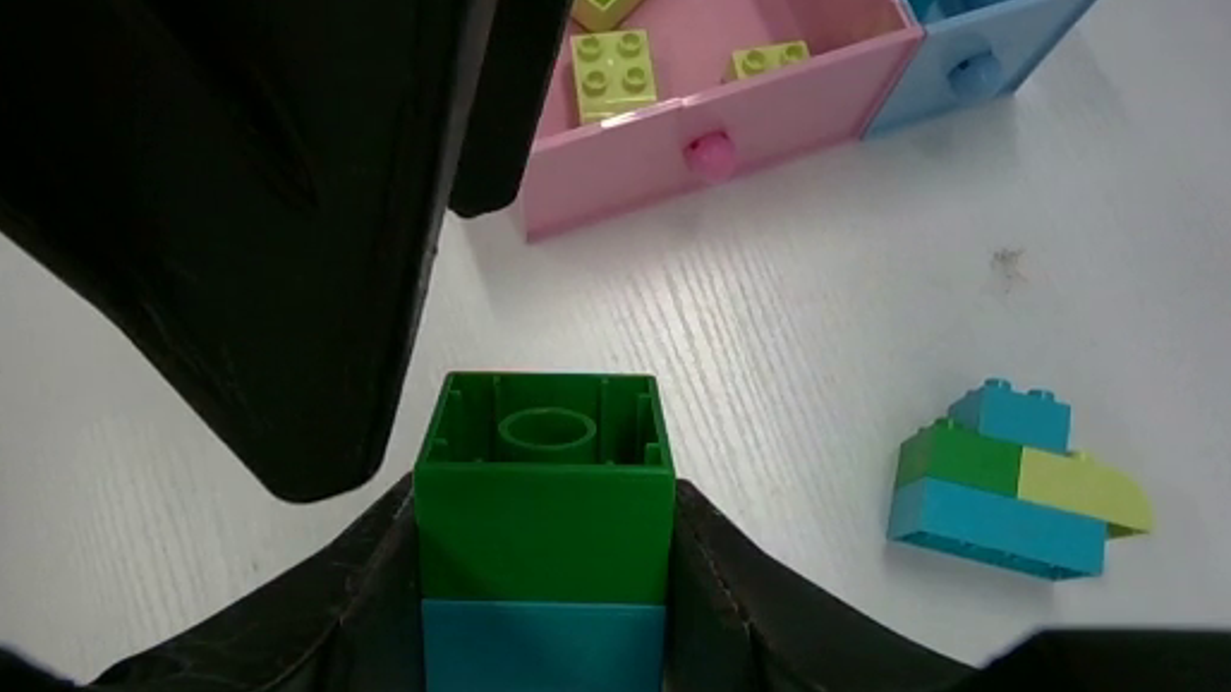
### Distance between the pink tray seen at (x=746, y=128) and the dark green lego seen at (x=544, y=492) please
Answer in centimetres. No need to be exact.
27 centimeters

### Distance between the light-blue tray seen at (x=987, y=27) and the teal lego seen at (x=540, y=659) please
Answer in centimetres. No need to be exact.
31 centimeters

### Say the depth of the light-blue tray seen at (x=987, y=27). Answer in centimetres. No need to be exact.
33 centimeters

### the dark green lego seen at (x=544, y=492), width
Answer in centimetres. No need to be exact.
3 centimeters

### Please report the distance between the lens and the dark green lego seen at (x=544, y=492). Answer in centimetres. No need to be exact.
11 centimeters

### How far is the teal lego seen at (x=540, y=659) from me, looking through this camera, in centimetres? No need to be exact.
12 centimeters

